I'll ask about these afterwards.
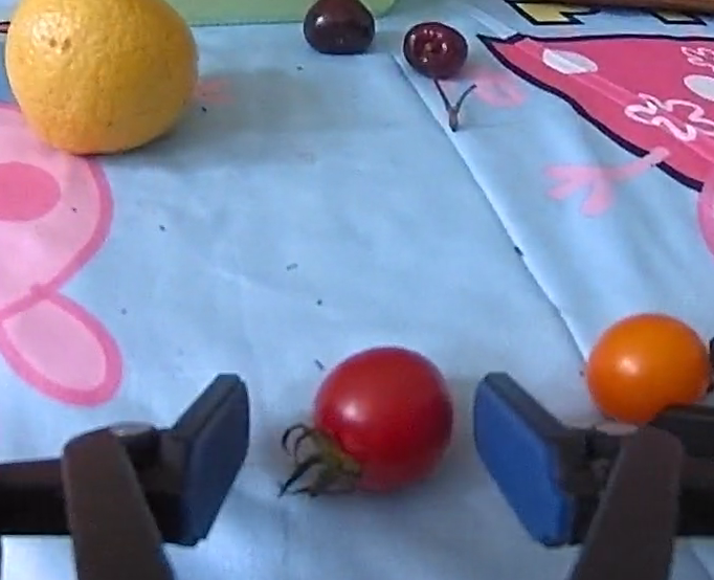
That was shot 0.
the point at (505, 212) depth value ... 24.2cm.
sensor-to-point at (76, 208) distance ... 22.5cm.
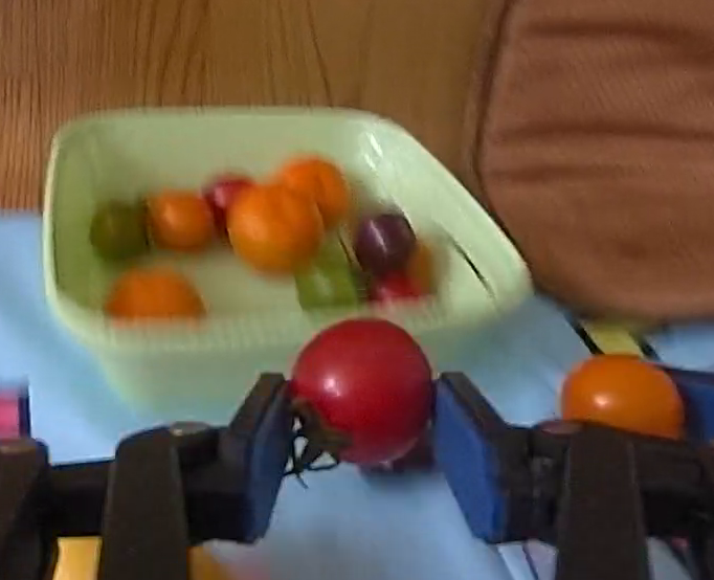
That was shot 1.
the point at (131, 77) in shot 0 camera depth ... 22.0cm.
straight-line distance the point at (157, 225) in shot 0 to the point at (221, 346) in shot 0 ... 5.2cm.
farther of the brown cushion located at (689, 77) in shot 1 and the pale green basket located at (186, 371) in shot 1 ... The brown cushion.
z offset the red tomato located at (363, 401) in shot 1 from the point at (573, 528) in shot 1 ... 6.3cm.
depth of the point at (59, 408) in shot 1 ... 26.4cm.
